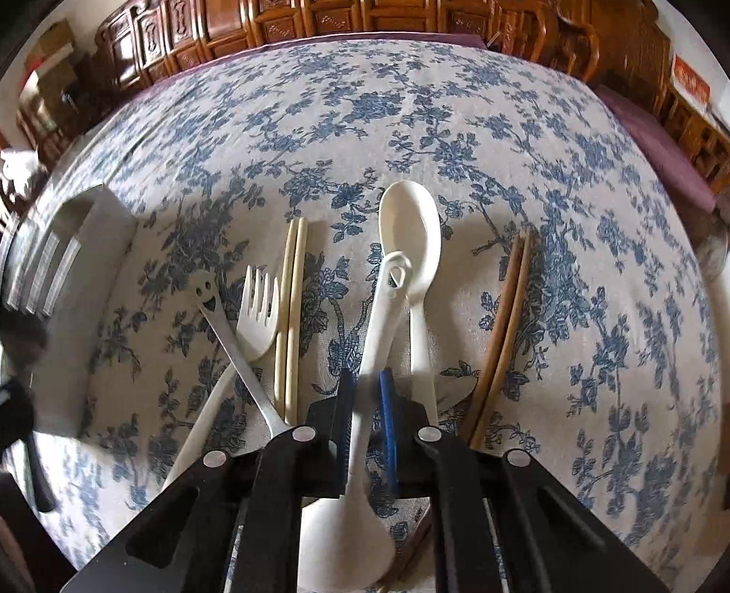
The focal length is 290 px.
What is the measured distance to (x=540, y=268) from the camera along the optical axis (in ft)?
0.482

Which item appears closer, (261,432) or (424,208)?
(261,432)

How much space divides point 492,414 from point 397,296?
73 millimetres

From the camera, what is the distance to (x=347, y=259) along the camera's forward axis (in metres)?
0.157

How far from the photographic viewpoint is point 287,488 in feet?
0.187

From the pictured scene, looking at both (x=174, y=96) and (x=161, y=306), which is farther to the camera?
(x=174, y=96)

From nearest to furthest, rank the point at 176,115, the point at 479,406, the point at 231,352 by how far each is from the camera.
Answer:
the point at 479,406, the point at 231,352, the point at 176,115

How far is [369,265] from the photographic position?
0.509 feet

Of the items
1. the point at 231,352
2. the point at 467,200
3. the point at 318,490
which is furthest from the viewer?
the point at 467,200

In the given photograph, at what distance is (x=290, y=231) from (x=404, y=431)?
0.129 metres

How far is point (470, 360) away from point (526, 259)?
0.226 ft

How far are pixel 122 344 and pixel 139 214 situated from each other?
12.9 centimetres

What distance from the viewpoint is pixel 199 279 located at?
161mm

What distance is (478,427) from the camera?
11.3 centimetres

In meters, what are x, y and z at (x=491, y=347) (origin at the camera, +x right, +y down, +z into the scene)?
(0.061, 0.025, 0.129)

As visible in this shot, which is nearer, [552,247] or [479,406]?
[479,406]

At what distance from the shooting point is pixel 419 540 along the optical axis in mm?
94

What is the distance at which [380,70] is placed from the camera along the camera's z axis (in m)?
0.274

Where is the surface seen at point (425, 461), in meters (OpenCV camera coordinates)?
(0.017, 0.047, 0.071)

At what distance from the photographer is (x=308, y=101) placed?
9.57 inches

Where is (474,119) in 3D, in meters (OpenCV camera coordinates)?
(0.100, -0.164, 0.214)

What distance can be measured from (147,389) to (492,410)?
0.632ft

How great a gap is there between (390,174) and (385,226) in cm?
5.8
